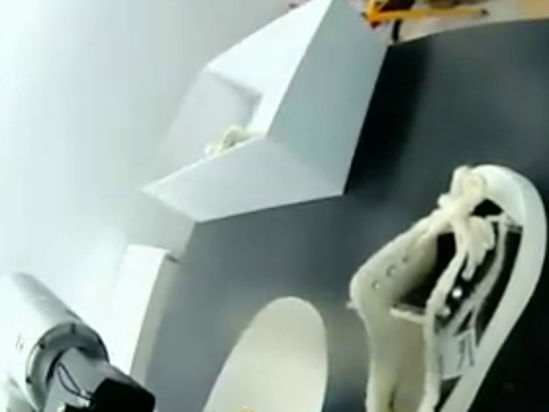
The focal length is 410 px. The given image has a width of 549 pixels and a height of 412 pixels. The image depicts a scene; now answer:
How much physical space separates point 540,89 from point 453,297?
0.291 metres

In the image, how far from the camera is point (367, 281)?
0.315 metres

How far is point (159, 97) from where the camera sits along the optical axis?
163.2cm

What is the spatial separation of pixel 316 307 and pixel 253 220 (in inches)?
9.07

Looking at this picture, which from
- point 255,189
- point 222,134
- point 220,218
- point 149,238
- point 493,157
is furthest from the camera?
point 149,238

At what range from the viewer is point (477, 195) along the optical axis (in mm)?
298

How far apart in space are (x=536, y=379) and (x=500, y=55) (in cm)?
40.3

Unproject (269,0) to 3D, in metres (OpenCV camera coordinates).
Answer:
(-0.101, -1.050, 1.976)

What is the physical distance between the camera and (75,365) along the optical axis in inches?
11.33

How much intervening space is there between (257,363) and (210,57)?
5.666ft

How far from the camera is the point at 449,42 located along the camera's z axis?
540 millimetres

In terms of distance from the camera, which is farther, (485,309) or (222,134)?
(222,134)

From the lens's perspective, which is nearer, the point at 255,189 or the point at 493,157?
the point at 493,157

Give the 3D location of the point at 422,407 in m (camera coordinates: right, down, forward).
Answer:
(0.106, 0.152, 0.271)

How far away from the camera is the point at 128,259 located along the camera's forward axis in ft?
4.906

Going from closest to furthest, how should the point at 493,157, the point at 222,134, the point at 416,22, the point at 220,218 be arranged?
the point at 493,157, the point at 220,218, the point at 222,134, the point at 416,22

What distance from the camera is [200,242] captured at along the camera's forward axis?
0.789m

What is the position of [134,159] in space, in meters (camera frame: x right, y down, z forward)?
(-0.562, -0.192, 1.573)

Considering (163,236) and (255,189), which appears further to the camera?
(163,236)

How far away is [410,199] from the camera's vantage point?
0.451 meters

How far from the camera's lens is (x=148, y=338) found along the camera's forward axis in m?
1.185

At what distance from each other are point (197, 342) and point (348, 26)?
54.1 cm

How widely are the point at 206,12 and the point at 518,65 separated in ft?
5.327
